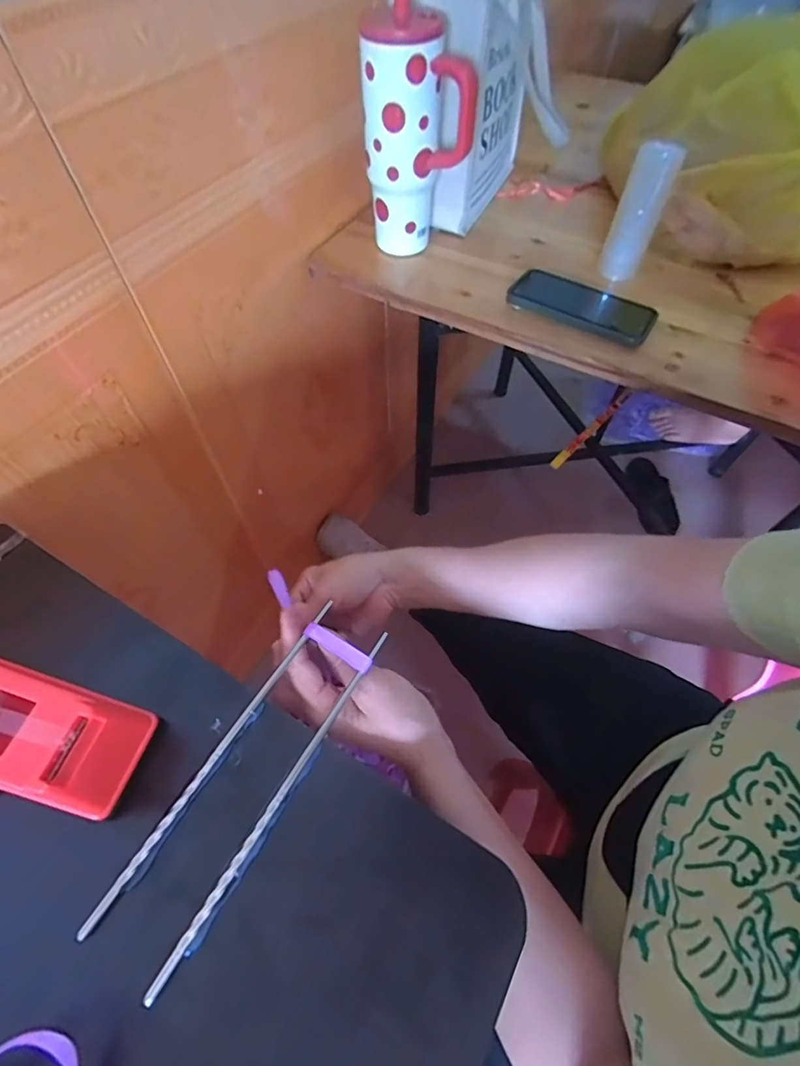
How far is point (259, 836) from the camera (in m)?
0.290
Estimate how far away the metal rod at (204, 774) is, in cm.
30.5
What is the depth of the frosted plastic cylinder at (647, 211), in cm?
55.0
